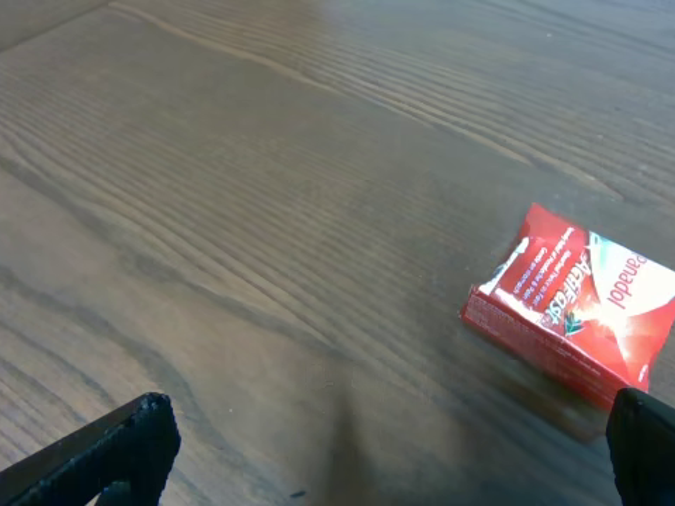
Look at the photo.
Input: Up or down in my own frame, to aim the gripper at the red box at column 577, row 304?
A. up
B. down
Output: B. down
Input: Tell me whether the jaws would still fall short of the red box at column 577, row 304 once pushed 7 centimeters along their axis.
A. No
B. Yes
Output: B. Yes
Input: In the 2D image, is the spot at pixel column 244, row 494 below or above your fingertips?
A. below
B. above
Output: A. below
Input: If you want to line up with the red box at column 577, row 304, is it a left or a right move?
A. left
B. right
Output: B. right
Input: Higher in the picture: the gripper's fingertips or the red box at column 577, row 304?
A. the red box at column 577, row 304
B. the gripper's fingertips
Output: A. the red box at column 577, row 304
